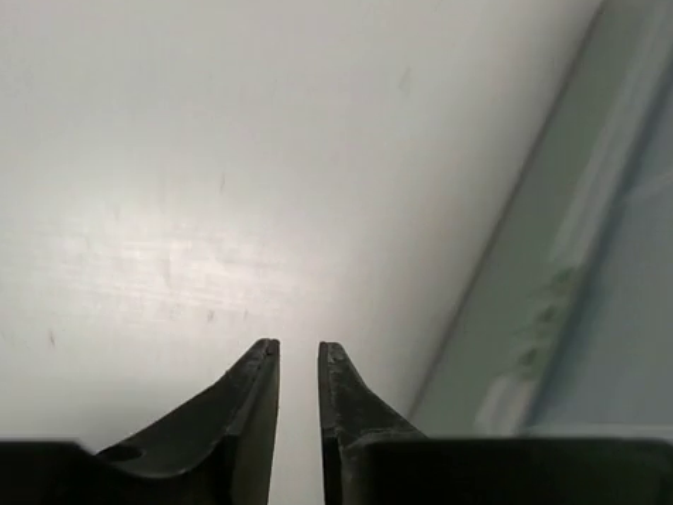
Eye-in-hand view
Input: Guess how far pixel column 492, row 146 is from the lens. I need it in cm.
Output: 37
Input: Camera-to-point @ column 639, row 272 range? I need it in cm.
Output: 26
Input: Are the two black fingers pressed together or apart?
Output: Slightly apart
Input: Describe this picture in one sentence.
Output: Two dark gripper fingers point over a pale, lightly scuffed, shiny surface, with a blurry grey-green edge and a greyish area on the right.
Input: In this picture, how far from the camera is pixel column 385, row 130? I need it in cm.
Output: 34
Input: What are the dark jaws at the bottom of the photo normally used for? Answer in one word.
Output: Gripping
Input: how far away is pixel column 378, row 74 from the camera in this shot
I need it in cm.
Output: 34
